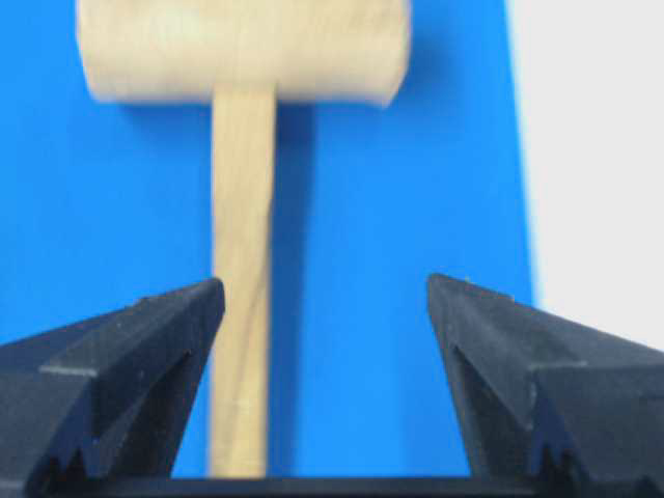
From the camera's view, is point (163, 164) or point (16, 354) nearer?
point (16, 354)

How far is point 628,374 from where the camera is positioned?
86mm

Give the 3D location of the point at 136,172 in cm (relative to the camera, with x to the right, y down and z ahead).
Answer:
(-7.5, -3.4, 26.3)

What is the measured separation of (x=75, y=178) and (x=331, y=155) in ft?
0.33

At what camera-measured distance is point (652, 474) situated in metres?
0.07

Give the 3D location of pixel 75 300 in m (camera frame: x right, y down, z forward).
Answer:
(-0.093, 0.015, 0.250)

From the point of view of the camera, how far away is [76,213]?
0.26m

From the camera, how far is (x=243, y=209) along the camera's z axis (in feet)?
0.80

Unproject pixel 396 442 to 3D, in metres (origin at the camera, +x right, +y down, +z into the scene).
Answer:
(0.025, 0.066, 0.243)

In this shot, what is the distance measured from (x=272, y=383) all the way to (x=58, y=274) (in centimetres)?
9.0

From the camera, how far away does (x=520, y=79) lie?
0.894 feet

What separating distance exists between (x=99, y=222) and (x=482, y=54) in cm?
16.9

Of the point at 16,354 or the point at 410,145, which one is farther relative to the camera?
the point at 410,145

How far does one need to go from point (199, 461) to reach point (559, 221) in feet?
0.53

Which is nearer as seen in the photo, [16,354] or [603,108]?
[16,354]

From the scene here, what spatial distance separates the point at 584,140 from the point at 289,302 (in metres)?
0.13

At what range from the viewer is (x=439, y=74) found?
0.28 meters

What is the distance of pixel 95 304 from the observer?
9.80 inches

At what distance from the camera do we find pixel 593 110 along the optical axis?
27.0 cm

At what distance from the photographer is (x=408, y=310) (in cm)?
25.4

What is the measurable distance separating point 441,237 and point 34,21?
0.19 metres
